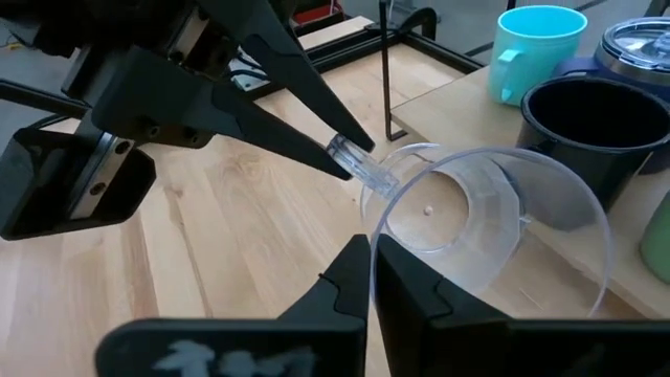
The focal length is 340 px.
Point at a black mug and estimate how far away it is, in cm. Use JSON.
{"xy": [597, 122], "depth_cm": 28.7}
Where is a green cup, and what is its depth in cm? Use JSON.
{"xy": [654, 246], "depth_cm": 24.2}
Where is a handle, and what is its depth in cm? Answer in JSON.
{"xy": [578, 64], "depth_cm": 30.2}
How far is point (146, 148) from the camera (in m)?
0.53
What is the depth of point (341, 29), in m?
0.73
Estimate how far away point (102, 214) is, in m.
0.15
